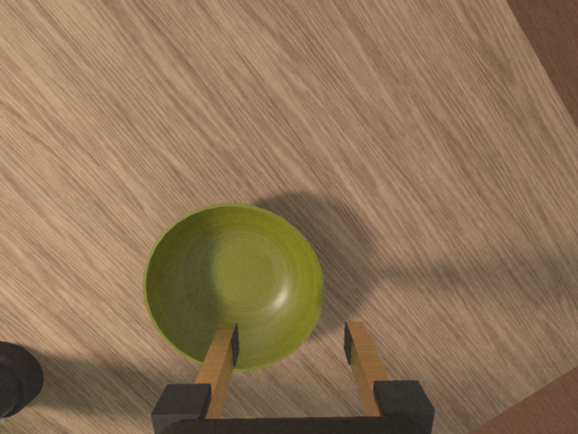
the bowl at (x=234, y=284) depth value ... 0.269 m
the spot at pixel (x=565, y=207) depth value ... 0.262 m
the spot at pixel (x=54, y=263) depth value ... 0.267 m
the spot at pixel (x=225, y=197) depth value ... 0.256 m
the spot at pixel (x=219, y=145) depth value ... 0.247 m
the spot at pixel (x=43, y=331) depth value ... 0.281 m
